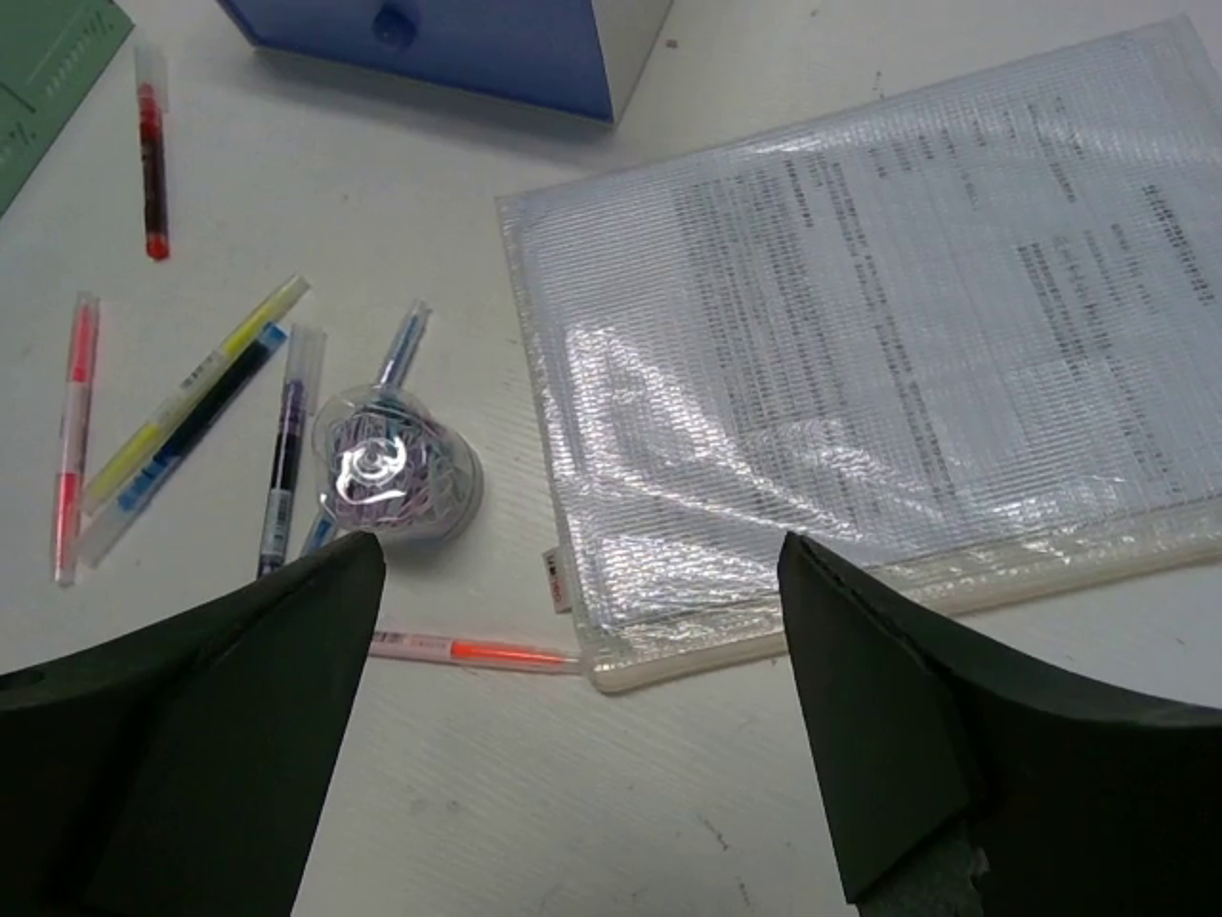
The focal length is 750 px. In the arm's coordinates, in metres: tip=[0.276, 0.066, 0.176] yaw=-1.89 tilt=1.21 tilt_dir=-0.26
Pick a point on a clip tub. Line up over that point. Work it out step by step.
Clip tub: at (396, 465)
Where the gripper would land: (654, 636)
Gap right in the picture ≈ -0.096 m
Gap up in the picture ≈ 0.060 m
Picture right, in the arm's axes = (cos(yaw), sin(yaw)) = (cos(-1.89), sin(-1.89)) = (-0.314, -0.949)
Picture up, in the arm's axes = (-sin(yaw), cos(yaw)) = (0.949, -0.314)
Move = gap right · picture right + gap up · picture up = -0.096 · (-0.314, -0.949) + 0.060 · (0.949, -0.314) = (0.087, 0.072) m
Goal = tip + move = (0.276, 0.066) + (0.087, 0.072) = (0.363, 0.138) m
Length of the move = √(0.087² + 0.072²) = 0.113 m
Lined up already (within 0.02 m)? 0.113 ≥ 0.02, so no
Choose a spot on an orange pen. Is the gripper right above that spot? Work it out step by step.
Orange pen: at (478, 652)
Where the gripper would land: (654, 636)
Gap right in the picture ≈ -0.073 m
Gap up in the picture ≈ -0.006 m
Picture right, in the arm's axes = (cos(yaw), sin(yaw)) = (cos(-1.89), sin(-1.89)) = (-0.314, -0.949)
Picture up, in the arm's axes = (-sin(yaw), cos(yaw)) = (0.949, -0.314)
Move = gap right · picture right + gap up · picture up = -0.073 · (-0.314, -0.949) + (-0.006) · (0.949, -0.314) = (0.017, 0.071) m
Goal = tip + move = (0.276, 0.066) + (0.017, 0.071) = (0.293, 0.137) m
Length of the move = √(0.017² + 0.071²) = 0.073 m
Lined up (within 0.02 m)? 0.073 ≥ 0.02, so no
